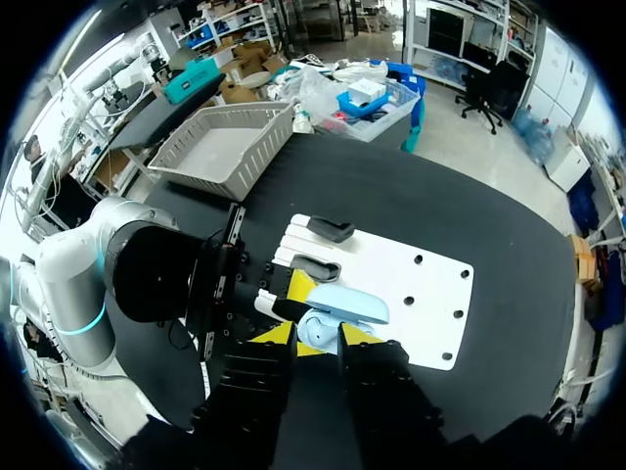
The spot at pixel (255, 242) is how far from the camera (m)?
The depth of the spot at pixel (255, 242) is 0.327 m.
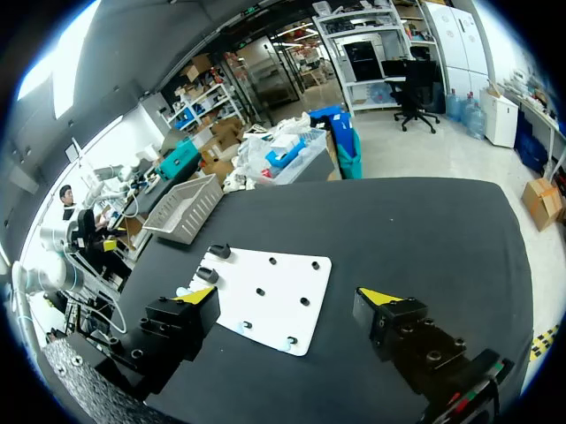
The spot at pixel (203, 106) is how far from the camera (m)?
The depth of the spot at pixel (203, 106) is 3.024 m.
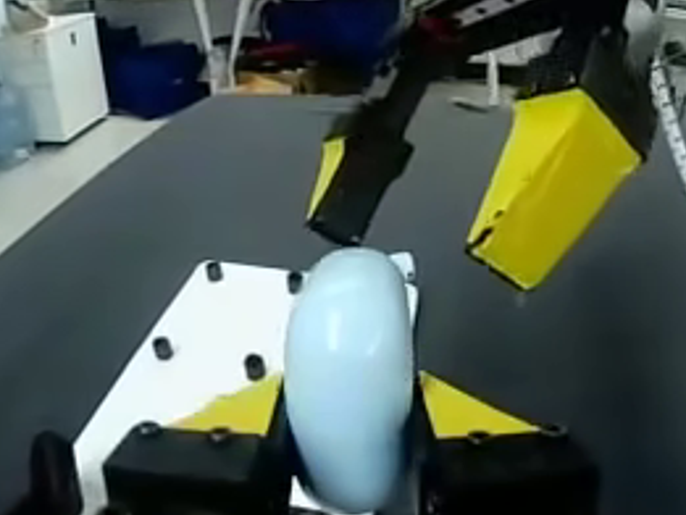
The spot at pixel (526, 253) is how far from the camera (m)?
The depth of the spot at pixel (526, 253) is 0.108 m.
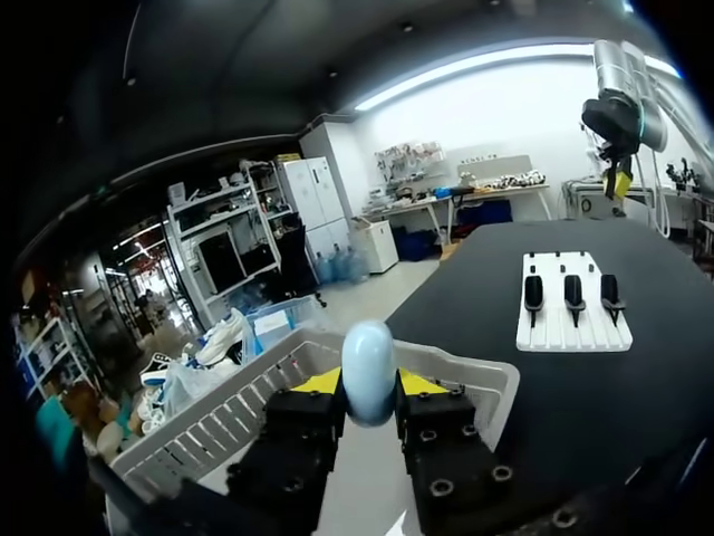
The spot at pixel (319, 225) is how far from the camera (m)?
The depth of the spot at pixel (319, 225) is 3.325 m.
